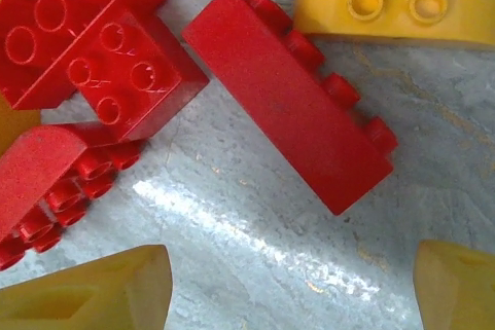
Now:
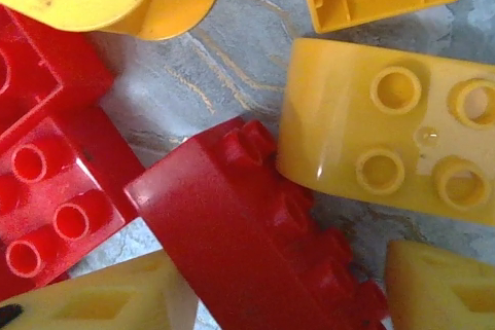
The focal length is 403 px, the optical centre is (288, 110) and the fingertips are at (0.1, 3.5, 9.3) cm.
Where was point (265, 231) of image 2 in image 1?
[286, 49]
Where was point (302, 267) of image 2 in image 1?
[317, 80]
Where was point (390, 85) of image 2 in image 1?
out of view
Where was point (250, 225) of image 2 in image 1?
[274, 44]
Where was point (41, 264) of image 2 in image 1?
[121, 115]
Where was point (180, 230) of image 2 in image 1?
[222, 51]
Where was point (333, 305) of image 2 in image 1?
[344, 105]
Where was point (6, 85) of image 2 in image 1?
out of view
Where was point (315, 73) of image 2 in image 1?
out of view
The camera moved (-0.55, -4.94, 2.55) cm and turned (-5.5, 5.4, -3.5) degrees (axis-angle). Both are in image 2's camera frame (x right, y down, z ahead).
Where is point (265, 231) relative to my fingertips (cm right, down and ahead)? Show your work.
Same point in image 1: (286, 49)
Lens distortion: small
Without the rotation = (286, 49) rotated by (5.5, -5.4, 3.5) degrees = (253, 7)
Shift in y = 7 − 231 = -224 px
Pixels from centre = 7 − 110 = -103 px
Depth = (focal length × move down − pixels from centre × move ahead) ÷ shift = (403 × (-4.94) − (-103) × 2.55) ÷ (-224) = (-1990.82 − (-262.65)) ÷ (-224) = -1728.17 ÷ (-224) = 7.7 cm
Right of the camera = (x − centre x) × depth ÷ focal length = (265 − 288) × 7.7 ÷ 403 = -0.4 cm
Down from the camera = (y − centre y) × depth ÷ focal length = (231 − 110) × 7.7 ÷ 403 = 2.3 cm
From the fingertips = (right, down, depth) − fingertips = (-0.4, 2.3, 7.7) − (0.1, 3.5, 9.3) = (-0.5, -1.2, -1.6) cm
Between the fingers? maybe
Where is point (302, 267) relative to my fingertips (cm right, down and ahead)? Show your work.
Same point in image 1: (317, 80)
Lens distortion: small
Without the rotation = (317, 80) rotated by (5.5, -5.4, 3.5) degrees = (282, 42)
Shift in y = 42 − 267 = -225 px
Pixels from centre = 42 − 110 = -68 px
Depth = (focal length × move down − pixels from centre × move ahead) ÷ shift = (403 × (-4.94) − (-68) × 2.55) ÷ (-225) = (-1990.82 − (-173.4)) ÷ (-225) = -1817.42 ÷ (-225) = 8.1 cm
Right of the camera = (x − centre x) × depth ÷ focal length = (302 − 288) × 8.1 ÷ 403 = 0.3 cm
Down from the camera = (y − centre y) × depth ÷ focal length = (267 − 110) × 8.1 ÷ 403 = 3.2 cm
From the fingertips = (right, down, depth) − fingertips = (0.3, 3.2, 8.1) − (0.1, 3.5, 9.3) = (0.2, -0.3, -1.2) cm
Between the fingers? yes
